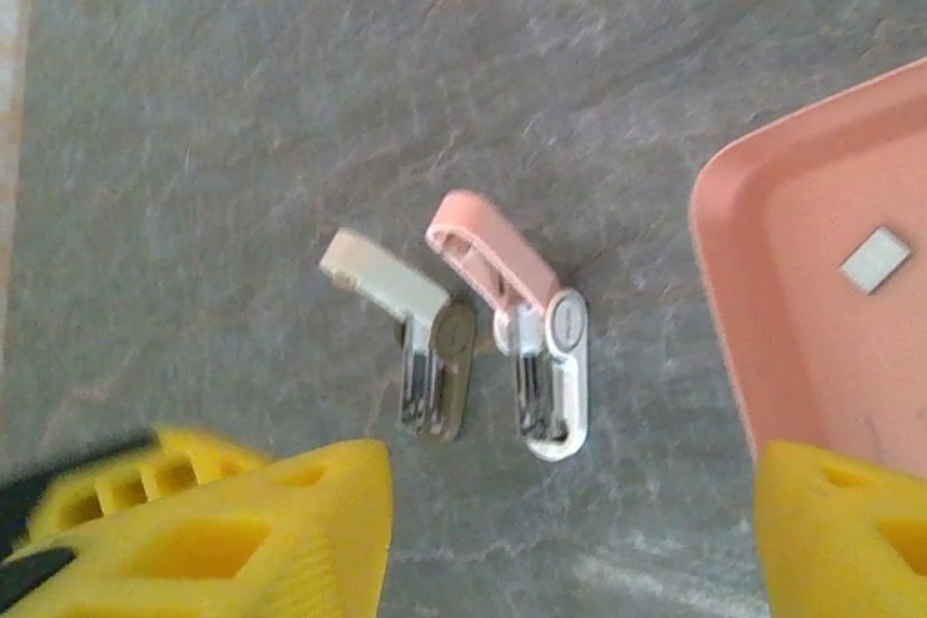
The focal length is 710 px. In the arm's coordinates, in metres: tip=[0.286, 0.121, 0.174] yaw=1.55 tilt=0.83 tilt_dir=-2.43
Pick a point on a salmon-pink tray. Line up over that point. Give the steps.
Salmon-pink tray: pixel (718, 233)
Going straight down, the gripper lands at: (870, 370)
Offset right in the picture ≈ -0.034 m
Offset up in the picture ≈ 0.042 m
Picture right, in the arm's axes = (cos(yaw), sin(yaw)) = (cos(1.55), sin(1.55)) = (0.021, 1.000)
Picture up, in the arm's axes = (-sin(yaw), cos(yaw)) = (-1.000, 0.021)
Move = offset right × picture right + offset up × picture up = -0.034 × (0.021, 1.000) + 0.042 × (-1.000, 0.021) = (-0.043, -0.033) m
Target = tip + move = (0.286, 0.121) + (-0.043, -0.033) = (0.243, 0.088) m
Length of the move = √((-0.043)² + (-0.033)²) = 0.054 m
Lined up before moving (within 0.02 m)? 0.054 ≥ 0.02, so no
